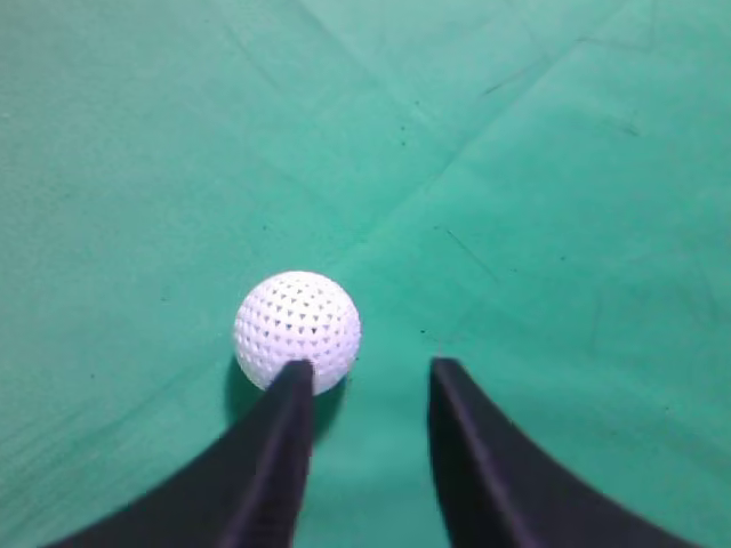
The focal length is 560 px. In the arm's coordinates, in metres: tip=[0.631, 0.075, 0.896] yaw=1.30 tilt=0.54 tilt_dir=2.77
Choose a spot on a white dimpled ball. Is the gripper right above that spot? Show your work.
White dimpled ball: at (298, 316)
Going straight down, the gripper lands at: (358, 382)
Gap right in the picture ≈ -0.019 m
Gap up in the picture ≈ 0.021 m
Picture right, in the arm's axes = (cos(yaw), sin(yaw)) = (cos(1.30), sin(1.30)) = (0.267, 0.964)
Picture up, in the arm's axes = (-sin(yaw), cos(yaw)) = (-0.964, 0.267)
Move = gap right × picture right + gap up × picture up = -0.019 × (0.267, 0.964) + 0.021 × (-0.964, 0.267) = (-0.025, -0.013) m
Target = tip + move = (0.631, 0.075) + (-0.025, -0.013) = (0.606, 0.062) m
Distance to move = √((-0.025)² + (-0.013)²) = 0.028 m
Lined up (within 0.02 m)? 0.028 ≥ 0.02, so no
